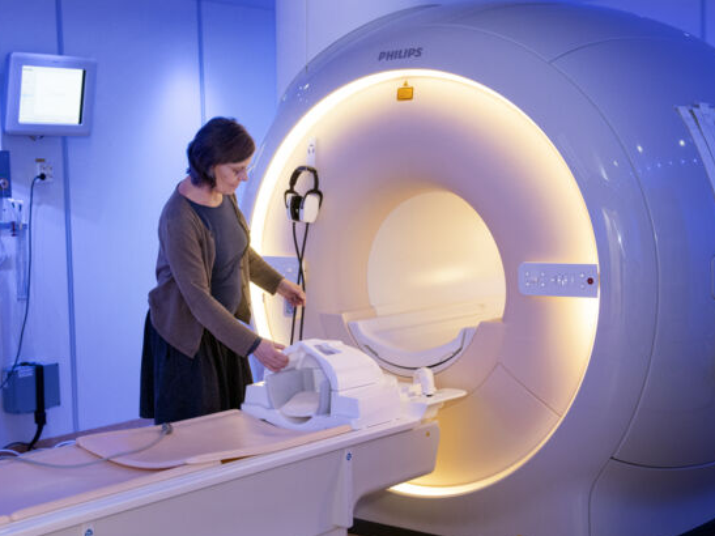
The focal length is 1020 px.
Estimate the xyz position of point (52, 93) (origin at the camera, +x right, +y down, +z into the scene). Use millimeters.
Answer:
(-1407, -806, 4671)

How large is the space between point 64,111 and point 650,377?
311cm

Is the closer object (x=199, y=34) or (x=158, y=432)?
(x=158, y=432)

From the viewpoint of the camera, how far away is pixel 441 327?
3.55 m

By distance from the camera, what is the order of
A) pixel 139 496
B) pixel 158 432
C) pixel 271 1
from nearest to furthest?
pixel 139 496, pixel 158 432, pixel 271 1

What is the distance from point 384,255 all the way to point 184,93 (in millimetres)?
2326

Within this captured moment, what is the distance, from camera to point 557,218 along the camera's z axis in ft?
9.44

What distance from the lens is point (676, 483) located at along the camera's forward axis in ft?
10.1

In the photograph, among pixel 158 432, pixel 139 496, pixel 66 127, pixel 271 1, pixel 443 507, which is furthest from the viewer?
pixel 271 1

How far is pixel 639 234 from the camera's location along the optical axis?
8.96 feet

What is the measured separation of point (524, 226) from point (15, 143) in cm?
275

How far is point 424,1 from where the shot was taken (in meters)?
3.68

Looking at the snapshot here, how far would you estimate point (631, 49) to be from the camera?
9.89ft

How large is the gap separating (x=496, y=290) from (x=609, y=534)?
1.14 meters

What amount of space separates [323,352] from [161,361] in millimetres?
524

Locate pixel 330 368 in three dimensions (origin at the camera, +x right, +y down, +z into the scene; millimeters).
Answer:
(-72, 260, 2660)

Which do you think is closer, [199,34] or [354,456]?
[354,456]

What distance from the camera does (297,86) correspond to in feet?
11.7

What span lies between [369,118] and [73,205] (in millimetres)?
2177

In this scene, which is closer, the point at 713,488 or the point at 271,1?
the point at 713,488

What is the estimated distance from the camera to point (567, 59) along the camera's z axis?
9.47 ft

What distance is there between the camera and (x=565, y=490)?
293cm

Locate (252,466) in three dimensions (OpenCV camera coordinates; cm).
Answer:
(-23, 44, 225)
